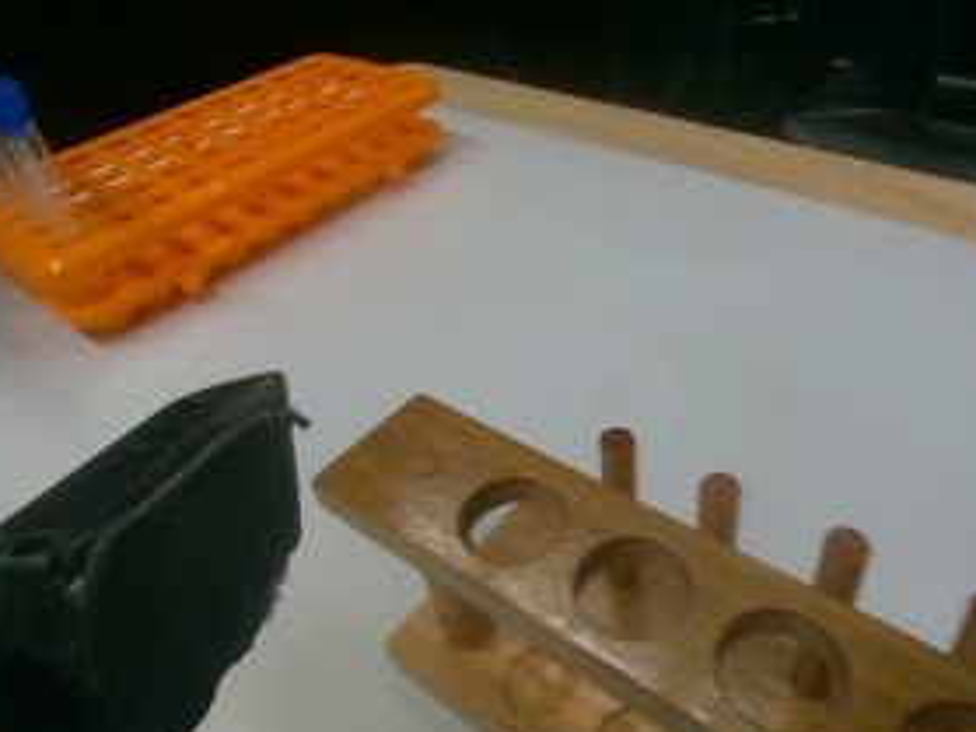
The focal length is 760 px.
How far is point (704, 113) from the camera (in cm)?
162.3
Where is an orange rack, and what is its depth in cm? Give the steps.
Pixel: (218, 176)
Edge pixels: (5, 275), (415, 113)
Span in the image = sqrt((415 - 5)^2 + (275 - 113)^2) = 441 px
Real span: about 22.1 cm
Distance = focal length * real span / span in the image = 760 * 22.1 / 441 = 38.1 cm
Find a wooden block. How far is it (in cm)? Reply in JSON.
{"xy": [676, 649], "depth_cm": 13.1}
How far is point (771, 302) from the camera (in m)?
0.345
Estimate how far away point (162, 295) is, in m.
0.375
